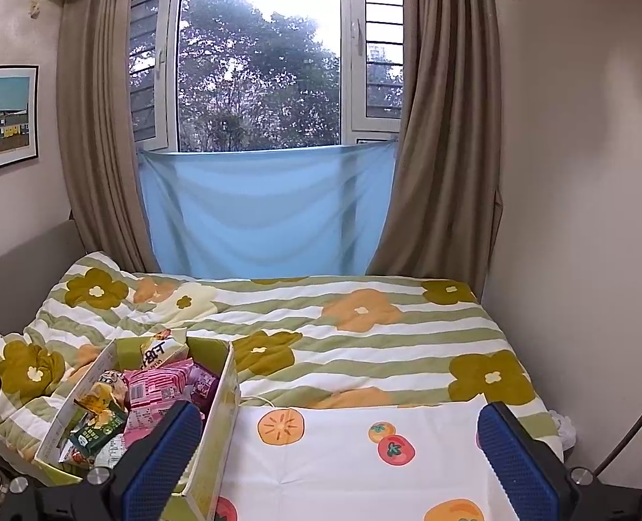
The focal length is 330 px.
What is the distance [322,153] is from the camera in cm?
154.5

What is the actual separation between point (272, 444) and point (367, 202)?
1.335m

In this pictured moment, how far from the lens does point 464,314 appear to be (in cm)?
113.1

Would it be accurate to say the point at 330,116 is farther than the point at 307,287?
Yes

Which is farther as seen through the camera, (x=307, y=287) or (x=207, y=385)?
(x=307, y=287)

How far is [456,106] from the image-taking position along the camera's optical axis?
4.030ft

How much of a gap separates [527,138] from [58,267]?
2.105m

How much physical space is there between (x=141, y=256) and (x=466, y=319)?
1.589 m

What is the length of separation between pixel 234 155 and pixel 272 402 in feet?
3.995

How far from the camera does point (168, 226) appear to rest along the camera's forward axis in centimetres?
166.4

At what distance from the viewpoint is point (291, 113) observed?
1506mm

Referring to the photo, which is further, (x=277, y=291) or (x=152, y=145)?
(x=152, y=145)

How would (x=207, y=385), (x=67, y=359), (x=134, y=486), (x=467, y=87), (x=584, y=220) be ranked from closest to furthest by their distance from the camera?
(x=134, y=486), (x=207, y=385), (x=584, y=220), (x=67, y=359), (x=467, y=87)

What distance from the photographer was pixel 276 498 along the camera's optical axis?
36.4 cm

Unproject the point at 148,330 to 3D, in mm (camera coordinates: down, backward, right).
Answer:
(242, -1116, -659)

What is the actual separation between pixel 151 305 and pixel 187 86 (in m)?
1.105

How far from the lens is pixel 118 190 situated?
1420mm

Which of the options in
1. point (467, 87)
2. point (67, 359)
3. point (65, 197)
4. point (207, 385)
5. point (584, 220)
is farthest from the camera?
point (65, 197)

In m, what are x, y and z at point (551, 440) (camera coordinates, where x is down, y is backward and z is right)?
(0.403, -0.552, 0.547)

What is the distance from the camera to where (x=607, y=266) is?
2.103ft

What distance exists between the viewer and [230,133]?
1533 millimetres

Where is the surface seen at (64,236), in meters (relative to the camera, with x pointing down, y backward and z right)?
(-0.183, -1.324, -1.314)

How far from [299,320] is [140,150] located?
49.39 inches
